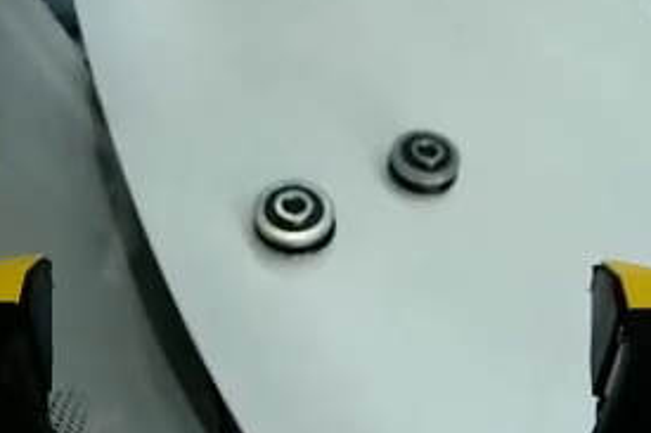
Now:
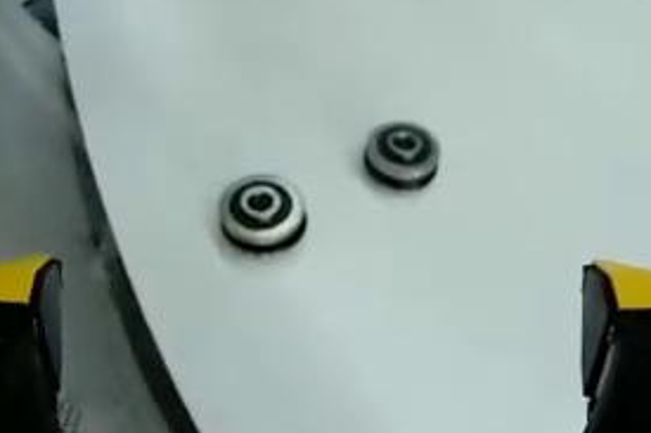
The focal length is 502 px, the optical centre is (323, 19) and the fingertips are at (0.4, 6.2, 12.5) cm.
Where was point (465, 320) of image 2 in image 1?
[483, 321]
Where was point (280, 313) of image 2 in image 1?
[311, 316]
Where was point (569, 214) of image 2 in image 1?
[578, 221]
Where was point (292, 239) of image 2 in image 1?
[322, 242]
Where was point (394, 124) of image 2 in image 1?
[417, 132]
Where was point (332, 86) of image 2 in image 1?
[353, 93]
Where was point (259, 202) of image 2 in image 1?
[292, 205]
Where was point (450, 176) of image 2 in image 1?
[468, 183]
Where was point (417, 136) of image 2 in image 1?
[439, 144]
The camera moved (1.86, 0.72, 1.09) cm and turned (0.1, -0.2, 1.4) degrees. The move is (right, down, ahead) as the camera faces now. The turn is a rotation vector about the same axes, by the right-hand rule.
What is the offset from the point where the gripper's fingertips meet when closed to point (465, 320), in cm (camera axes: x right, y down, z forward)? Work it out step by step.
In image 1: (483, 321)
Lens distortion: too large to triangulate
Depth by eye: about 19.8 cm
Right of the camera: about 6.7 cm
Down from the camera: about 14.1 cm
Offset = (right, down, depth) - fingertips = (6.7, 14.1, 19.8) - (0.4, 6.2, 12.5) = (6.3, 7.9, 7.3) cm
Is that point where the fingertips would close? no
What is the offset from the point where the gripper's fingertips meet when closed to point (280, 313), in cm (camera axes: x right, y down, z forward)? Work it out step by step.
In image 1: (311, 316)
Lens distortion: too large to triangulate
Depth by eye: about 20.1 cm
Right of the camera: about -2.0 cm
Down from the camera: about 13.5 cm
Offset = (right, down, depth) - fingertips = (-2.0, 13.5, 20.1) - (0.4, 6.2, 12.5) = (-2.4, 7.3, 7.6) cm
Is that point where the fingertips would close? no
